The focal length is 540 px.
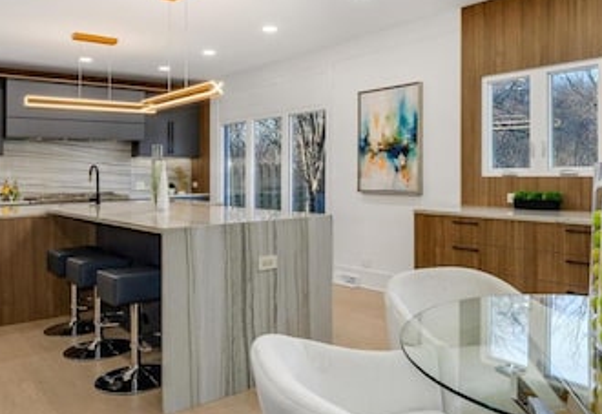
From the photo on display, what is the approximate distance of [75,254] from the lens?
12.6ft

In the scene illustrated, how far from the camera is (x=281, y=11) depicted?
15.2 ft

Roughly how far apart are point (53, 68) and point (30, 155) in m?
1.17

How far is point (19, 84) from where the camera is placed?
21.8ft

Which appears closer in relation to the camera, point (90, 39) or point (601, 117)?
point (601, 117)

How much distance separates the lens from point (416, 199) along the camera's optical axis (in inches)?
201

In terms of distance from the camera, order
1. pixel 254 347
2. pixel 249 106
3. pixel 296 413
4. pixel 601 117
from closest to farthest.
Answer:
pixel 296 413
pixel 254 347
pixel 601 117
pixel 249 106

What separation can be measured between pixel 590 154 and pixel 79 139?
6.16 metres

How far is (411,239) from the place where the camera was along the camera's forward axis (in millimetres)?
5145

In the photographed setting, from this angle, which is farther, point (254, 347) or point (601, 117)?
point (601, 117)

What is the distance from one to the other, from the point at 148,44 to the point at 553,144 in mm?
4133

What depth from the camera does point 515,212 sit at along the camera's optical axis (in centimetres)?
385

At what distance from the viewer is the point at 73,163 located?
7.47 meters

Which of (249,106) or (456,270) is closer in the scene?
(456,270)

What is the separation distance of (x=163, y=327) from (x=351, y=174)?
3.40 m

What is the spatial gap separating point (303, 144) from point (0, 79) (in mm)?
3728

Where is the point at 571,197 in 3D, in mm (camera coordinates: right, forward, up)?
(1968, 3865, 71)

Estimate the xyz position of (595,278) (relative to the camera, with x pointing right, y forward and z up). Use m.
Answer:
(0.83, 1.51, -0.20)

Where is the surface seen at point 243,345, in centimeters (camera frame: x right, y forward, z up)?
(-31, 305, -76)

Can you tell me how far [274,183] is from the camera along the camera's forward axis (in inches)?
276

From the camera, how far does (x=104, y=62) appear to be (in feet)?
22.0

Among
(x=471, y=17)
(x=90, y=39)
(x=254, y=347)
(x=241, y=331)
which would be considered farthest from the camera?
(x=90, y=39)

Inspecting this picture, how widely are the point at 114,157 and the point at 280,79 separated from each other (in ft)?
9.19
